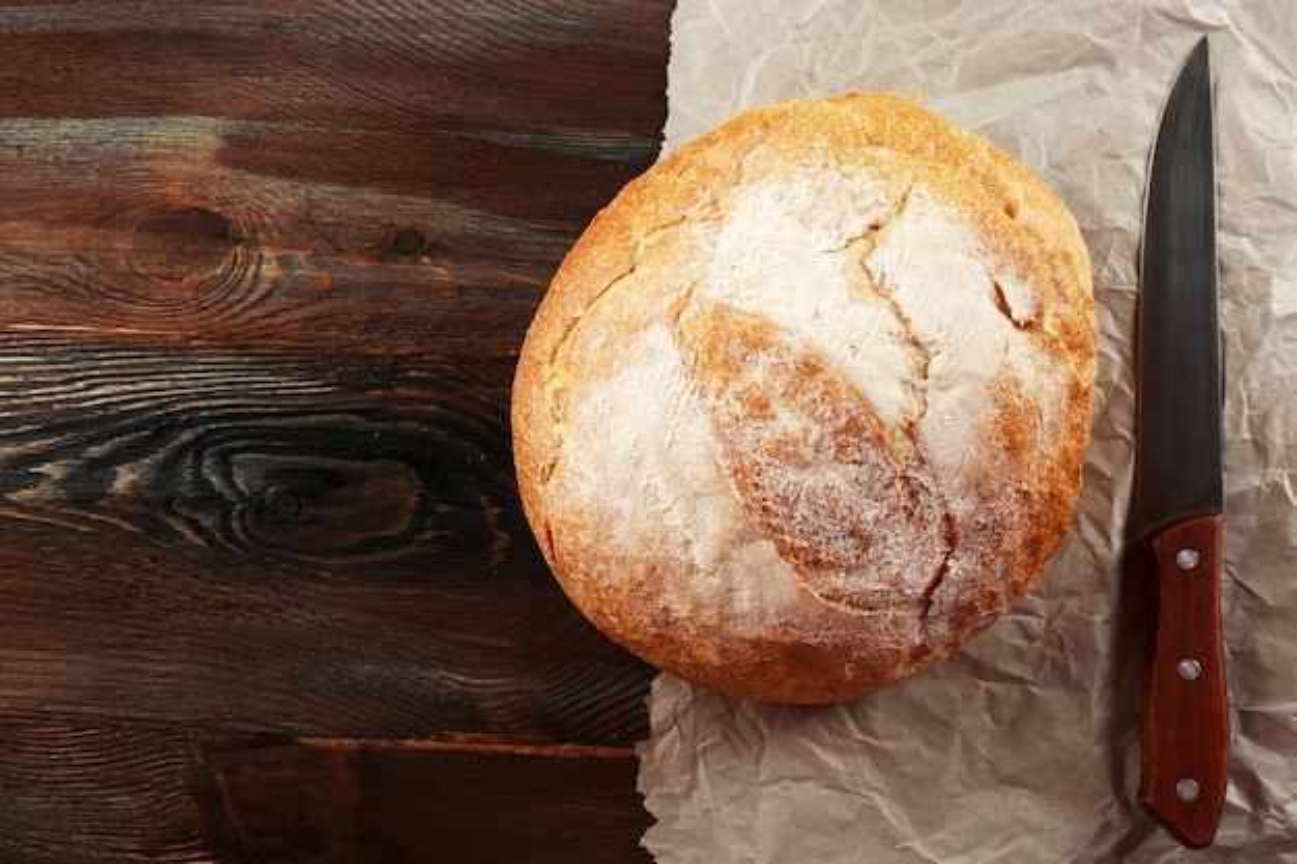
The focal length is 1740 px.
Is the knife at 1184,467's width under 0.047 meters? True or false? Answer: True.
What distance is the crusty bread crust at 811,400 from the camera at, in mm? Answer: 571 millimeters.
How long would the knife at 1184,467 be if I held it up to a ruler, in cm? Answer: 29.8 centimeters.
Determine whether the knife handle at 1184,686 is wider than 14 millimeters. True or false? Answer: True.
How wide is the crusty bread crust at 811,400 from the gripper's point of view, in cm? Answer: 20.8 centimeters.
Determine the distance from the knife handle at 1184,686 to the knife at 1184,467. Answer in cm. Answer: 8.0 centimeters.
